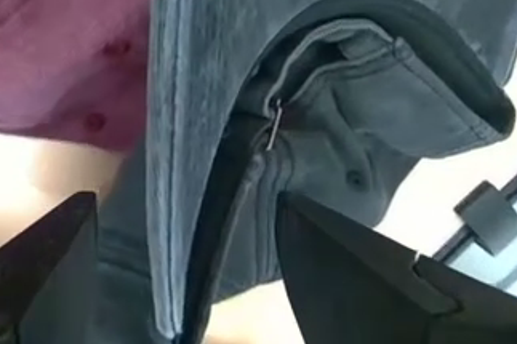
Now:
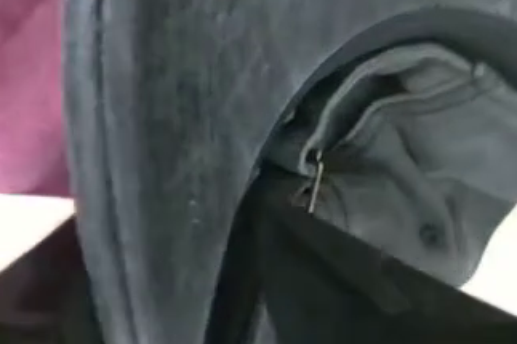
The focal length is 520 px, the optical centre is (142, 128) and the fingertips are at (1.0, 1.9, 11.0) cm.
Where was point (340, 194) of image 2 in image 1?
[287, 143]
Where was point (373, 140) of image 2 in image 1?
[315, 100]
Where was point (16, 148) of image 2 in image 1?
[42, 76]
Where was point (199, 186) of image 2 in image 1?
[208, 90]
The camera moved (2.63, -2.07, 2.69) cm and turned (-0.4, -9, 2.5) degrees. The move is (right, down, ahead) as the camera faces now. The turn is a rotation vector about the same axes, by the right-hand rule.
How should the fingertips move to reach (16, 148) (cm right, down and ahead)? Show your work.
Match in image 1: (42, 76)
Lens distortion: small
Without the rotation = (42, 76) rotated by (0.4, 9, -2.5) degrees = (123, 76)
Parallax in x = 123 - 16 = 107 px
Pixels from centre = 123 - 142 = -19 px
Depth = (focal length · move right - pixels from centre · move ahead) / parallax = (520 · 2.63 - (-19) · 2.69) / 107 = (1367.6 - (-51.11)) / 107 = 1418.71 / 107 = 13.3 cm
Right of the camera = (x - centre x) · depth / focal length = (16 - 142) · 13.3 / 520 = -3.2 cm
Down from the camera = (y - centre y) · depth / focal length = (148 - 128) · 13.3 / 520 = 0.5 cm
Offset = (right, down, depth) - fingertips = (-3.2, 0.5, 13.3) - (1.0, 1.9, 11.0) = (-4.2, -1.4, 2.3) cm
Would the fingertips close on that exact spot? no
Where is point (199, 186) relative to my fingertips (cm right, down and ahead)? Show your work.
Match in image 1: (208, 90)
Lens distortion: small
Without the rotation = (208, 90) rotated by (0.4, 9, -2.5) degrees = (292, 80)
Parallax in y = 80 - 186 = -106 px
Pixels from centre = 80 - 128 = -48 px
Depth = (focal length · move down - pixels from centre · move ahead) / parallax = (520 · (-2.07) - (-48) · 2.69) / (-106) = (-1076.4 - (-129.12)) / (-106) = -947.28 / (-106) = 8.9 cm
Right of the camera = (x - centre x) · depth / focal length = (199 - 142) · 8.9 / 520 = 1.0 cm
Down from the camera = (y - centre y) · depth / focal length = (186 - 128) · 8.9 / 520 = 1.0 cm
Offset = (right, down, depth) - fingertips = (1.0, 1.0, 8.9) - (1.0, 1.9, 11.0) = (0.0, -0.9, -2.1) cm
Would the fingertips close on that exact spot? maybe
